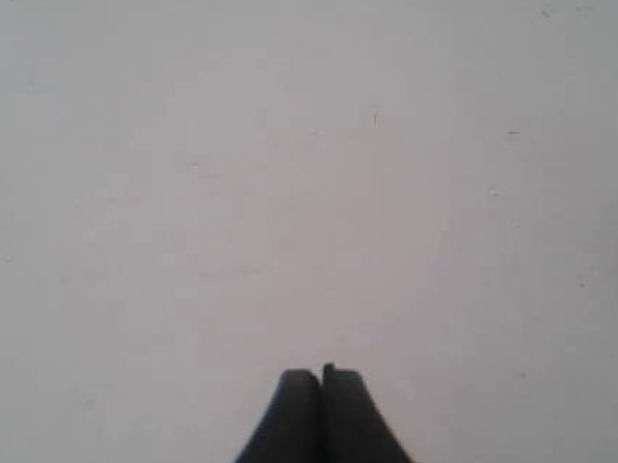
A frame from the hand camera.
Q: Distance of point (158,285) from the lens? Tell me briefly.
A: Measured from the camera, point (158,285) is 26.2 cm away.
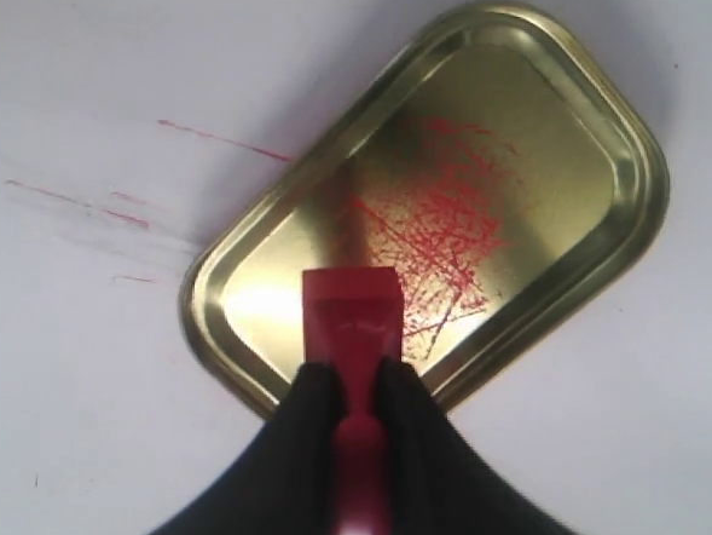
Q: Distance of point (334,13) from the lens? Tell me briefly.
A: Measured from the camera, point (334,13) is 14.8 cm away.
